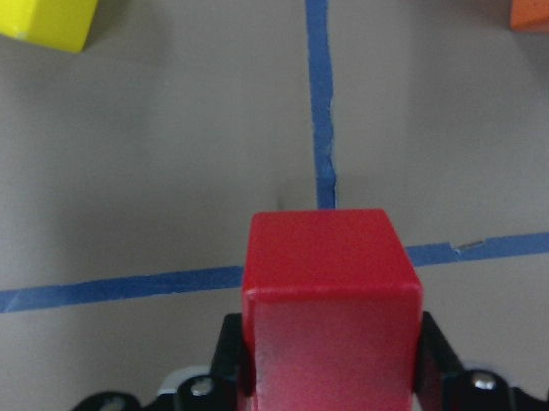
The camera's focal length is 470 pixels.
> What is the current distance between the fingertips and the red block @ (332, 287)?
4.2 cm
